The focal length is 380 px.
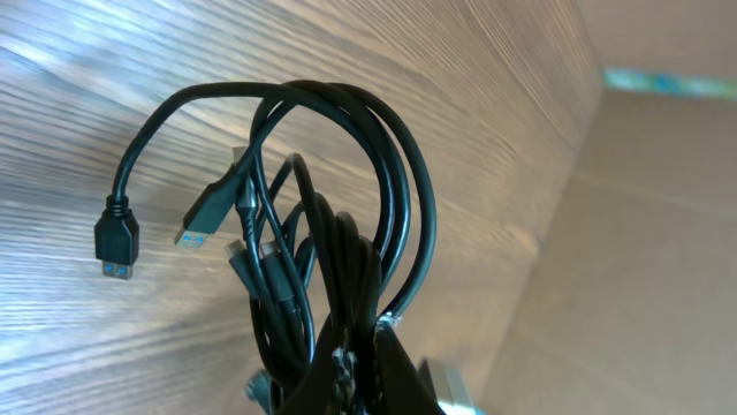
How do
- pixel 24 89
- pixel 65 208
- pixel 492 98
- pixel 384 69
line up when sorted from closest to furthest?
pixel 24 89 → pixel 65 208 → pixel 384 69 → pixel 492 98

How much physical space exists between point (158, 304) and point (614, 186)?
0.884 m

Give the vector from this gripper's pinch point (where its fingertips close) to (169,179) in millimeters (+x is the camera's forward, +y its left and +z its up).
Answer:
(162, 137, 54)

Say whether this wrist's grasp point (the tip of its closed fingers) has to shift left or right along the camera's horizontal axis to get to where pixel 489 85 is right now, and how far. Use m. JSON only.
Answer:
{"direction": "right", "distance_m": 0.163}

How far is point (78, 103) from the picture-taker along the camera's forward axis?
210 mm

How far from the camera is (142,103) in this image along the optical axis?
0.760ft

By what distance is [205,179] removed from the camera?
0.275 meters

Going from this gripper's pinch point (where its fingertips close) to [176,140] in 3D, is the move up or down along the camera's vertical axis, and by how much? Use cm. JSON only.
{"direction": "up", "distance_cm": 8.0}

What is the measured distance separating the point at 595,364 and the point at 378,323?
886mm

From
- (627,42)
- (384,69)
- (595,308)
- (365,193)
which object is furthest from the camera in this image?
(595,308)

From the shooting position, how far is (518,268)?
31.87 inches

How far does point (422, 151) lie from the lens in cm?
44.2

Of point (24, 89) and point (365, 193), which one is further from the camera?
point (365, 193)

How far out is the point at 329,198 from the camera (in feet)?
1.200

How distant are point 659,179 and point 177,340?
0.900 meters

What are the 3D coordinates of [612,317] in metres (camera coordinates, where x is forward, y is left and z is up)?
(0.774, -0.506, -0.228)

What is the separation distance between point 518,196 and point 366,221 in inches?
15.29

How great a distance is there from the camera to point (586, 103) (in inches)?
30.83

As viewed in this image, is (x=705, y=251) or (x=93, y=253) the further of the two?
(x=705, y=251)

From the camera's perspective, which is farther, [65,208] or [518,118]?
[518,118]

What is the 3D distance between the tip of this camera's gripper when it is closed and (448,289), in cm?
53.7

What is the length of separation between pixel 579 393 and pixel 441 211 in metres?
0.585

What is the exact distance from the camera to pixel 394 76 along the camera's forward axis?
374 mm

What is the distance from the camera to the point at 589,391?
77.5 centimetres

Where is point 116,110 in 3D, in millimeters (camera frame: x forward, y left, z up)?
(224, 152, 59)

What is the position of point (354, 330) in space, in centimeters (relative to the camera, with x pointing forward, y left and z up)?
(8.5, 0.4, -2.8)

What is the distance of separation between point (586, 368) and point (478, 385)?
236 millimetres
